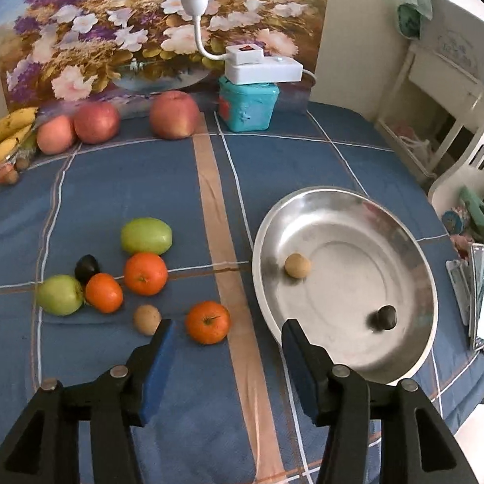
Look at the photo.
Prompt: Tell me which of the dark fruit at (86,268) and the steel bowl sits nearer to the lens.
Response: the dark fruit

Prompt: I'd like to know which is nearer the camera: the teal box or the small tan fruit at (296,265).
Response: the small tan fruit

Prompt: Can I get the width of the small tan fruit at (296,265)?
Response: ~28 millimetres

